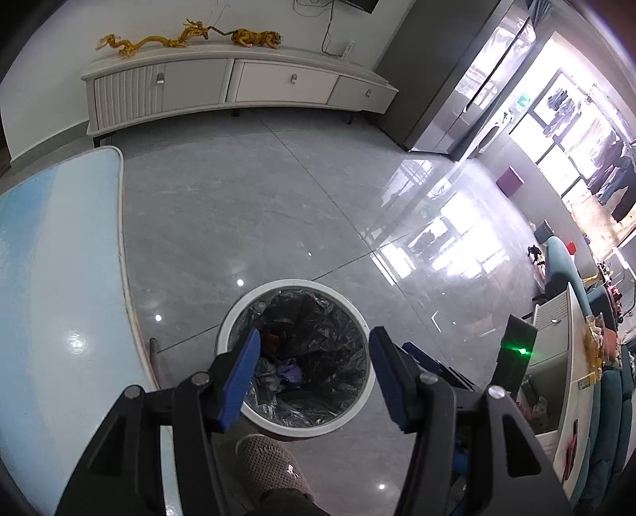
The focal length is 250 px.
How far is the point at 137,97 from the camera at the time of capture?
1.850 feet

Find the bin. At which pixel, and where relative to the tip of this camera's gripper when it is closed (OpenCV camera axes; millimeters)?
[238,317], offset (-109, 37, 201)

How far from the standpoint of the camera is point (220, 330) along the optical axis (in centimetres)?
31.5

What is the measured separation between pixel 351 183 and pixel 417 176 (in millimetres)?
629

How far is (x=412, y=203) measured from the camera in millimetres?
1190

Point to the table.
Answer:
(59, 278)

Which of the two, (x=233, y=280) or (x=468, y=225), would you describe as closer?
(x=233, y=280)

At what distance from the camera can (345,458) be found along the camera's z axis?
1.583 ft

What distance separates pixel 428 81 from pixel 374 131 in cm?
57.3

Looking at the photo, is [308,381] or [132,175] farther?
[132,175]

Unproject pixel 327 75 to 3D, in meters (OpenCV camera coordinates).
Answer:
(0.069, -1.012, 0.987)

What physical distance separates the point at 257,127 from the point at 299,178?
0.42m

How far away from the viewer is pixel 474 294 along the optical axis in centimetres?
101.9

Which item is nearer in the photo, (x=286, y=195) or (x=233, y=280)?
(x=233, y=280)

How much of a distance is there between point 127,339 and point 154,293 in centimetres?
52.4

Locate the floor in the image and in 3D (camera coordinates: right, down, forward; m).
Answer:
[278,206], at (-0.125, -0.215, 0.830)

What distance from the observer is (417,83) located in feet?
3.93

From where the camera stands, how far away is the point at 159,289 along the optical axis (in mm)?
543

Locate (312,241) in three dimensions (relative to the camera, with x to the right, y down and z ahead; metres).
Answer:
(-0.007, -0.088, 0.804)

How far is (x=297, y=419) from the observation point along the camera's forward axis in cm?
29.5
